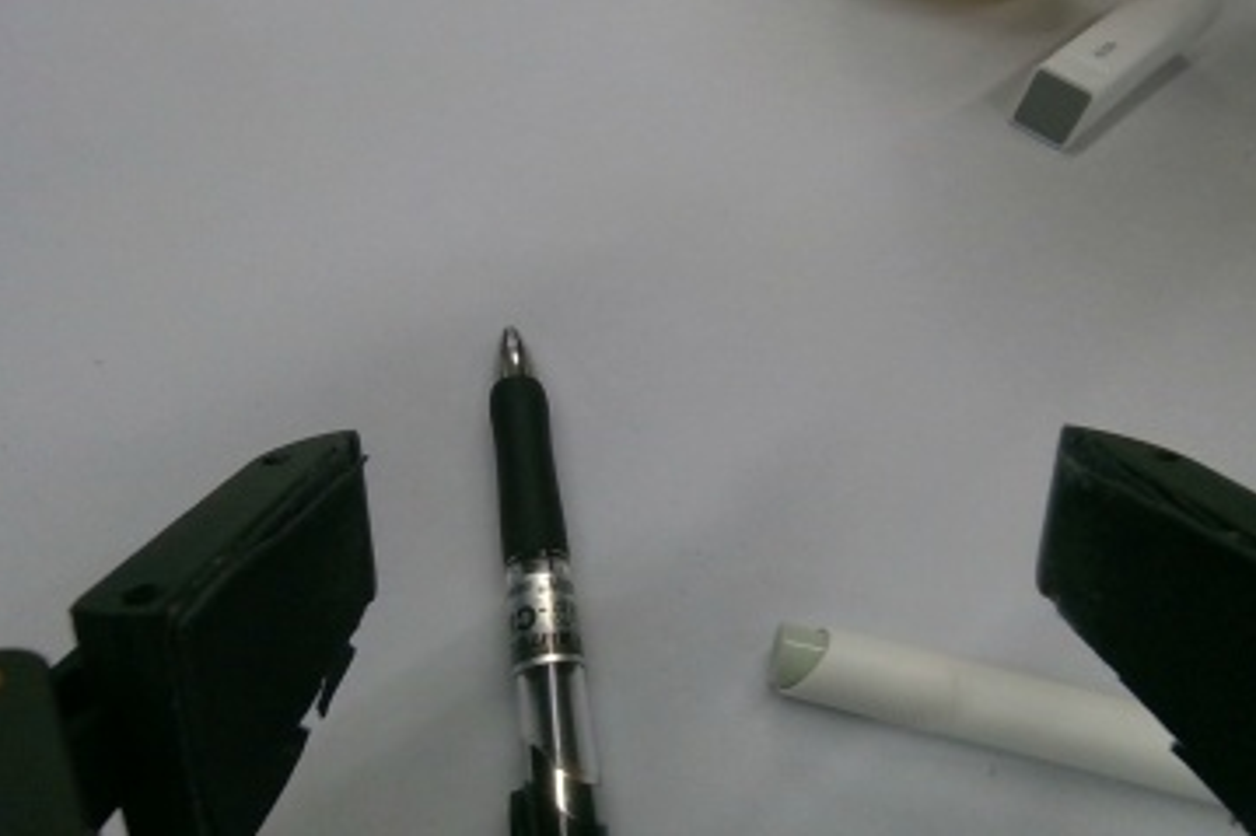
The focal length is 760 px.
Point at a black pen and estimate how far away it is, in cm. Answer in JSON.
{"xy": [561, 785], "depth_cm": 11.4}
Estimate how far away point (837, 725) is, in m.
0.129
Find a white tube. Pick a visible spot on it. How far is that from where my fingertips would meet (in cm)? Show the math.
Where the fingertips would meet: pixel (691, 467), depth ≈ 11.4 cm
White tube: pixel (879, 680), depth ≈ 12.4 cm
Forward = object depth - fingertip depth = 12.4 - 11.4 = 1.0 cm
Right of the fingertips ≈ 3.2 cm
Down from the fingertips ≈ 3.6 cm
Total distance = √(forward² + right² + down²) = √(1.0² + 3.2² + 3.6²) = 4.9 cm
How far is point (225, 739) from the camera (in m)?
0.063
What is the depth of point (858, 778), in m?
0.124
